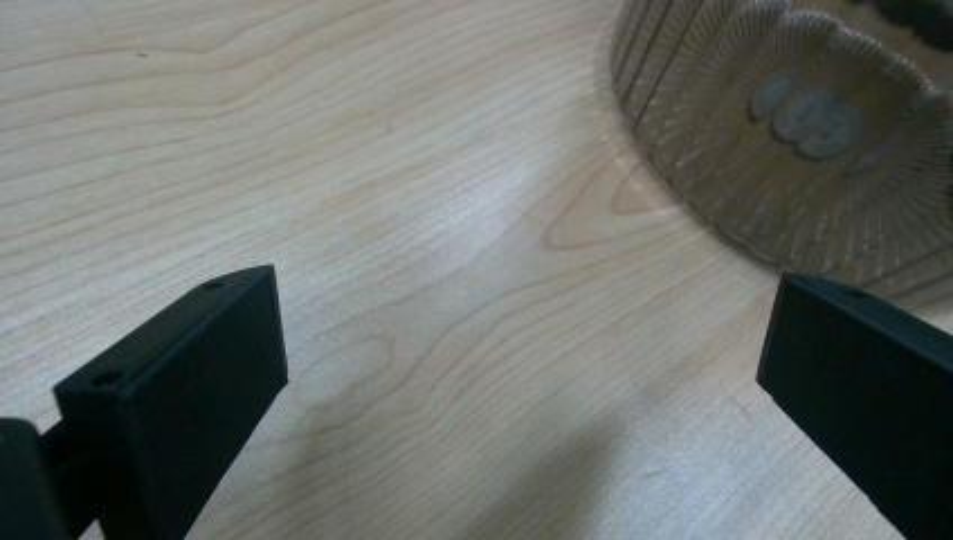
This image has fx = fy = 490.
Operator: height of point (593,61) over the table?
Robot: It's 0.0 cm up.
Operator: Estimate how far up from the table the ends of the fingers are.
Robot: I'd estimate 1.6 cm.
